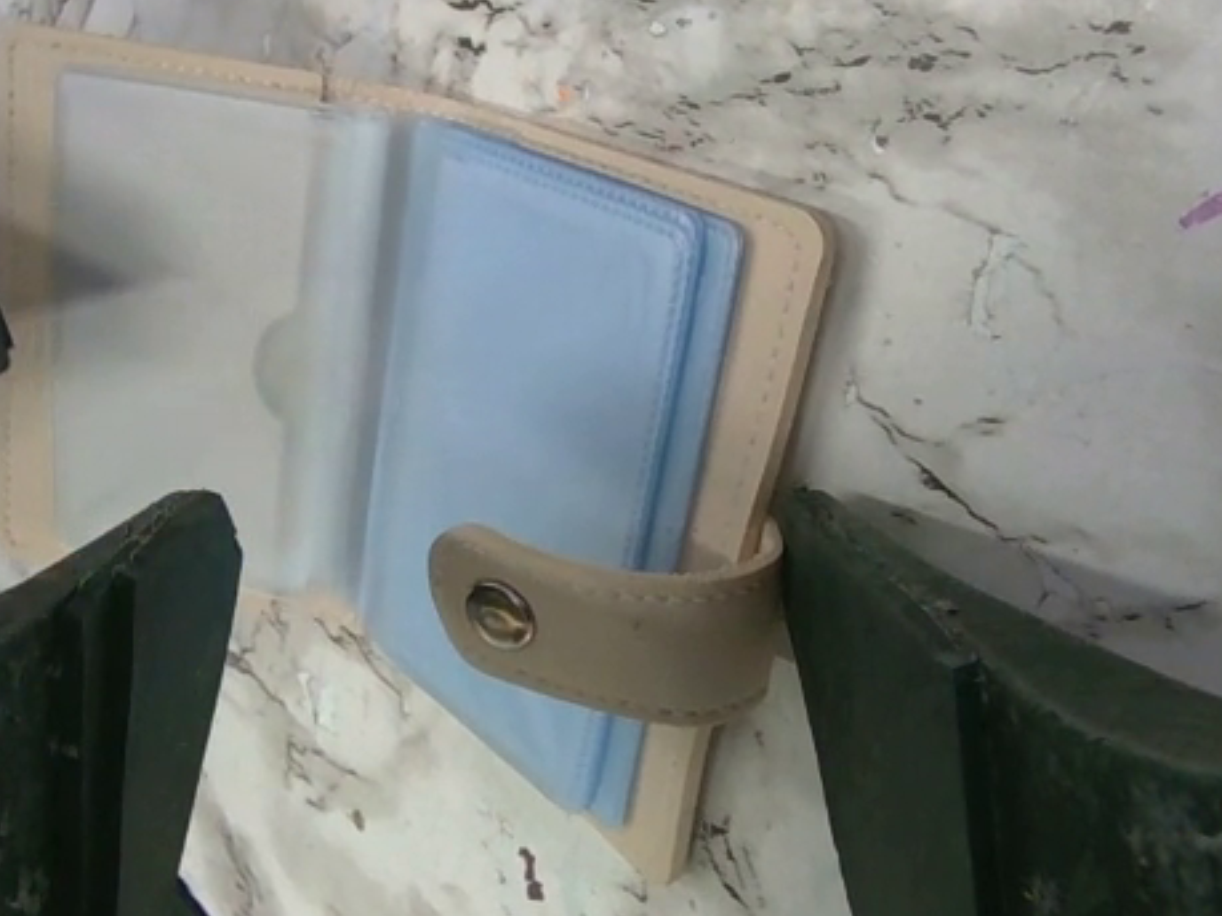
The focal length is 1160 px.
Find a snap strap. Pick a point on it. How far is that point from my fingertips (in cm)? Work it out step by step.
Where the fingertips would meet: pixel (503, 516), depth ≈ 14.9 cm
Snap strap: pixel (595, 621), depth ≈ 13.9 cm
Forward = object depth - fingertip depth = 13.9 - 14.9 = -1.0 cm
Right of the fingertips ≈ 1.1 cm
Down from the fingertips ≈ 1.1 cm
Distance = √(forward² + right² + down²) = √((-1.0)² + 1.1² + 1.1²) = 1.8 cm
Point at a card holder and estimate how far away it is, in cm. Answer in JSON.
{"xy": [531, 363], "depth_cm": 17.8}
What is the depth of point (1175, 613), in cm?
12.1
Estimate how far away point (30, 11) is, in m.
0.318
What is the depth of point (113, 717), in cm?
10.8
